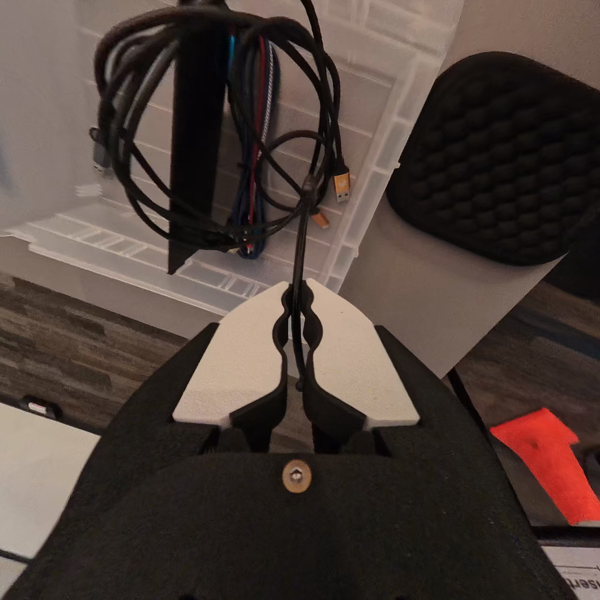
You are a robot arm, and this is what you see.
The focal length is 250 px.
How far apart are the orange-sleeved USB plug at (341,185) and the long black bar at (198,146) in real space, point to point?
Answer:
4.8 inches
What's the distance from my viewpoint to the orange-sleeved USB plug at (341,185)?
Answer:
9.1 inches
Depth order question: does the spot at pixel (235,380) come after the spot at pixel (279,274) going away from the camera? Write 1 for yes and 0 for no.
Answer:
0
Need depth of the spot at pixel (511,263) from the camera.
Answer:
9.5 inches
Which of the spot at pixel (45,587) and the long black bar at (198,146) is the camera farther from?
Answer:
the long black bar at (198,146)
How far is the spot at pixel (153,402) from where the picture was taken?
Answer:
2.6 inches
